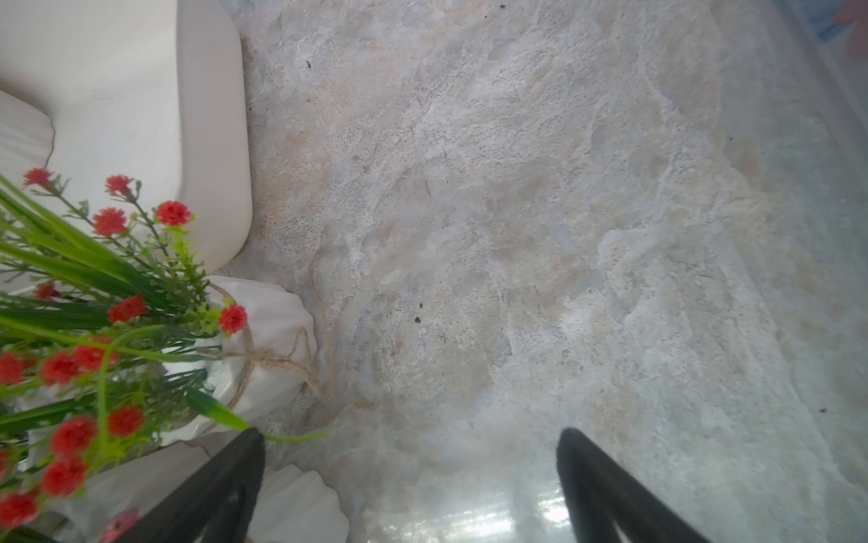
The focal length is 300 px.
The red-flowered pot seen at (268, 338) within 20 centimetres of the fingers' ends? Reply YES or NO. YES.
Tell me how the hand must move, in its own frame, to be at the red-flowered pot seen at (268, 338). Left: 9.6 centimetres, then down: 3.5 centimetres, then forward: 9.3 centimetres.
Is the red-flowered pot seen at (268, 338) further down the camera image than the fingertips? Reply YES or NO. NO.
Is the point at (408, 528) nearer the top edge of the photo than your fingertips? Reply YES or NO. NO.
